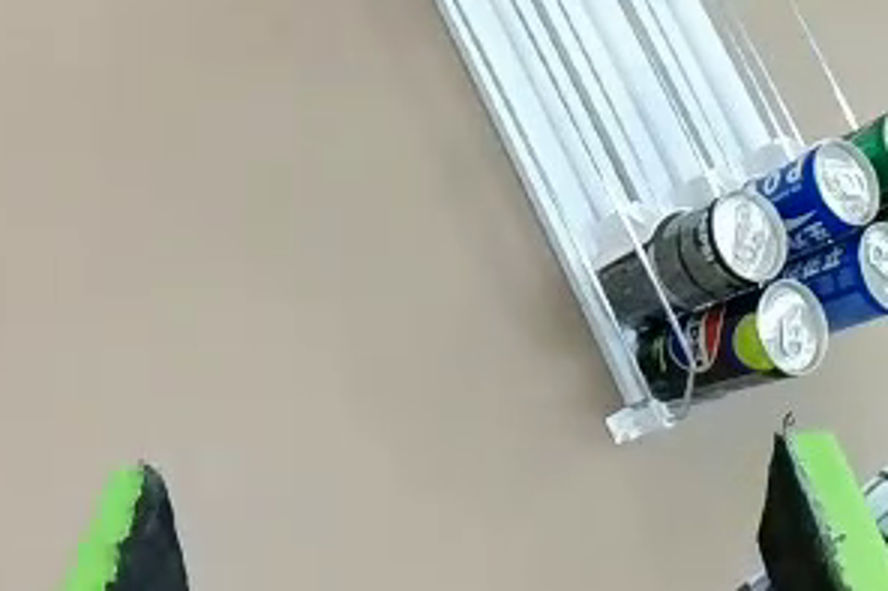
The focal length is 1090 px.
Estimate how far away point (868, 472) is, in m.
0.705
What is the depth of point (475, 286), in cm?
62.3
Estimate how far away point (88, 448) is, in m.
0.507
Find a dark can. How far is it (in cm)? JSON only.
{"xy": [712, 250], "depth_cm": 54.8}
